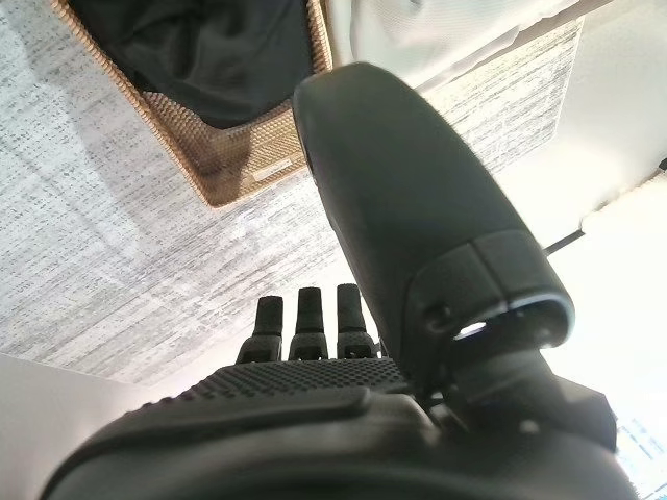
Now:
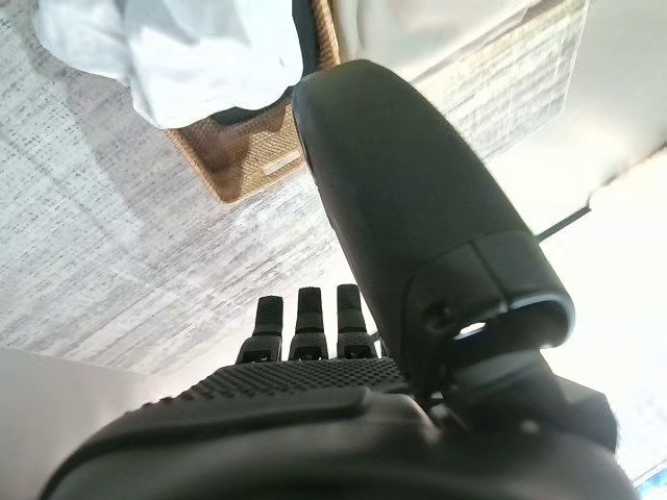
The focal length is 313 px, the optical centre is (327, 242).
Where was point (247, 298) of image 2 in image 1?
[235, 308]
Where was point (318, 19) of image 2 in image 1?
[312, 30]
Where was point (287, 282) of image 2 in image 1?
[276, 294]
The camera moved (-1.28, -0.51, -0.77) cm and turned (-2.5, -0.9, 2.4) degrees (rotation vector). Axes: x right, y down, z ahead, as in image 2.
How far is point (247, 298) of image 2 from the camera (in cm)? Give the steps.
Match in image 1: (235, 308)
Lens distortion: small
With the camera's turn undone = (235, 308) rotated by (2.5, 0.9, -2.4) degrees = (244, 297)
Parallax in x = 244 - 247 = -3 px, too small to triangulate
Depth ~ 115.9 cm
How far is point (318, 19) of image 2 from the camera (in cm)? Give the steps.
Match in image 1: (312, 30)
Lens distortion: small
With the camera's turn undone = (312, 30) rotated by (2.5, 0.9, -2.4) degrees = (307, 10)
Parallax in x = 307 - 318 = -11 px
Pixels from centre = 307 - 327 = -20 px
Depth = (focal length * move right - pixels from centre * move ahead) / parallax = (313 * (-1.28) - (-20) * (-0.77)) / (-11) = (-400.64 - 15.4) / (-11) = -416.04 / (-11) = 37.8 cm
